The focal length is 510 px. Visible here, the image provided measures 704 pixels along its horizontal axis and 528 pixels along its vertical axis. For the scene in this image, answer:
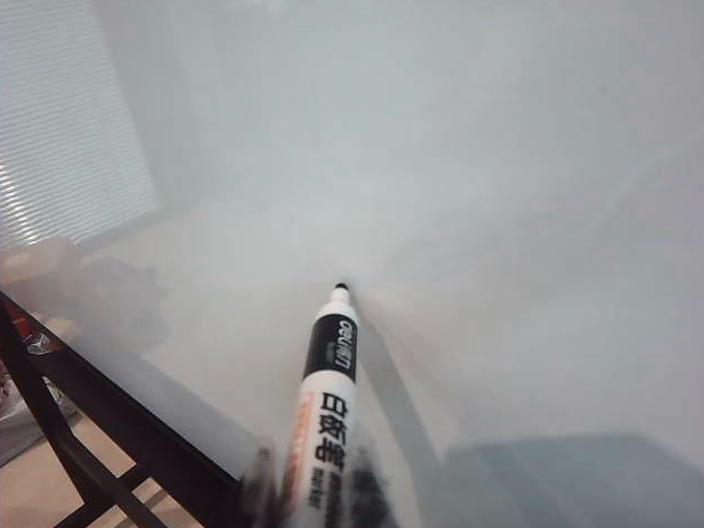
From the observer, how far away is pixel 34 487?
3.902ft

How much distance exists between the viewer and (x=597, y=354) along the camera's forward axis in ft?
0.428

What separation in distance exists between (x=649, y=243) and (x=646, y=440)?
0.188ft

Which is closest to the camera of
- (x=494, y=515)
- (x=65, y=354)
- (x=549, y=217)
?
(x=549, y=217)

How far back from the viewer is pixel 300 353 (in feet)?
0.779

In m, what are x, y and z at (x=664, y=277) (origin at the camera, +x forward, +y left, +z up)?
(0.110, -0.068, -0.003)

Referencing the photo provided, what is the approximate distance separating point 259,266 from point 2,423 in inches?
54.42

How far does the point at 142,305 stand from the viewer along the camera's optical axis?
36.4cm

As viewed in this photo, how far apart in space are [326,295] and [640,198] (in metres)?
0.122

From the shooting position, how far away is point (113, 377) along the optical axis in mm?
536

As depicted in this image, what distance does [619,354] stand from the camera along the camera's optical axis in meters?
0.126

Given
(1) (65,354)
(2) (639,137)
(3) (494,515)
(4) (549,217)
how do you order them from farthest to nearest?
(1) (65,354)
(3) (494,515)
(4) (549,217)
(2) (639,137)

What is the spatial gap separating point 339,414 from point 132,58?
0.186 m

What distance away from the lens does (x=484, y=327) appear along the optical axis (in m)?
0.152

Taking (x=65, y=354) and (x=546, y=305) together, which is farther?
(x=65, y=354)

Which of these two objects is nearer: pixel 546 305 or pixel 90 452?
pixel 546 305

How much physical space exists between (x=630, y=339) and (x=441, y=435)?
9.0 cm

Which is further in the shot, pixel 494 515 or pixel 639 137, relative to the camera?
pixel 494 515

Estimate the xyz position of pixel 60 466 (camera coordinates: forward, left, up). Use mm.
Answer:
(1238, 703, -488)

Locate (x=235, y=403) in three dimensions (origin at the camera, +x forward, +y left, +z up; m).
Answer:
(0.324, 0.074, -0.089)

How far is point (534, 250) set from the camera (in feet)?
0.423

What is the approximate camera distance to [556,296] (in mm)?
130

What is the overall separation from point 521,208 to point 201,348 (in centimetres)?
24.8
